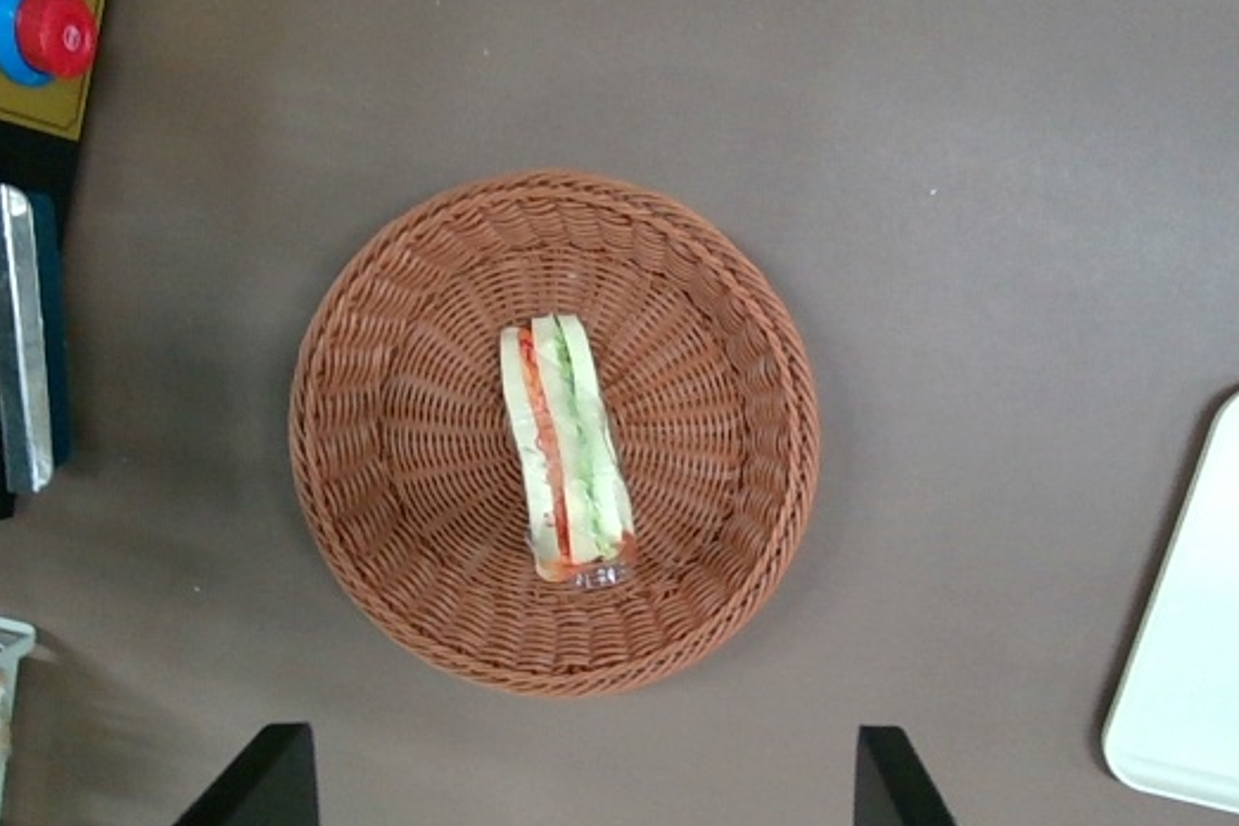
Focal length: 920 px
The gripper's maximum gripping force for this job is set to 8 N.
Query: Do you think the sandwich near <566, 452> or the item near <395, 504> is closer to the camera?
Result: The sandwich
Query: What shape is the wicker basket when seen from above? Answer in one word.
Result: Round
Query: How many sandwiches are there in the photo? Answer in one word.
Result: One
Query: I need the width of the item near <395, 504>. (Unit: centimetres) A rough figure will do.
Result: 29 centimeters
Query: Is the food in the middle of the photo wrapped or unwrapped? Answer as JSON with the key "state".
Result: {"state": "wrapped"}
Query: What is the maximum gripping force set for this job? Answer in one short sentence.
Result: The maximum gripping force is set to 8 N.
